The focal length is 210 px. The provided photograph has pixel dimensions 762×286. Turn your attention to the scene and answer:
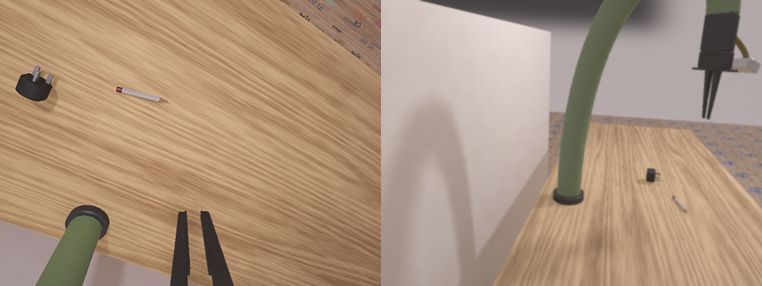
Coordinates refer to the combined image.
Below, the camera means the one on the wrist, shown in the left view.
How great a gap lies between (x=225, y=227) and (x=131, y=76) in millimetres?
396

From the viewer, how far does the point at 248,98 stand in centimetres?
39.0

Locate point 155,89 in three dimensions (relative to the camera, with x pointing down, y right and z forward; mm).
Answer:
(-94, -61, 366)

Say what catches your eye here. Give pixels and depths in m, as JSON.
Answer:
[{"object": "charger", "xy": [34, 86], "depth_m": 0.305}, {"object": "pencil", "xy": [140, 94], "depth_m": 0.359}]

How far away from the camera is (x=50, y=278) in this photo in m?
0.319

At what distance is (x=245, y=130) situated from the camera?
16.37 inches

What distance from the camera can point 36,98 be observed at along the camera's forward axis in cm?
31.6

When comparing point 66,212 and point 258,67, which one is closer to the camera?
point 258,67

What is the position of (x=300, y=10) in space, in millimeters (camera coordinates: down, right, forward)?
(-619, 513, 1001)

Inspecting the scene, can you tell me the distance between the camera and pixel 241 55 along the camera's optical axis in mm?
357

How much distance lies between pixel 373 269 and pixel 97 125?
806mm

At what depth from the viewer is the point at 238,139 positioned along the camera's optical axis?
16.65 inches

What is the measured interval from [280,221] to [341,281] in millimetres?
315

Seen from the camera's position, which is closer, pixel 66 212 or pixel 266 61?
pixel 266 61

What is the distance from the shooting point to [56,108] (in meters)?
0.363

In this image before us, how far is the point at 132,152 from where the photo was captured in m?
0.412

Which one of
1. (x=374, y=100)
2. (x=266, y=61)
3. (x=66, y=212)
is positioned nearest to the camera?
(x=266, y=61)

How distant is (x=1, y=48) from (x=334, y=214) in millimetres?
744
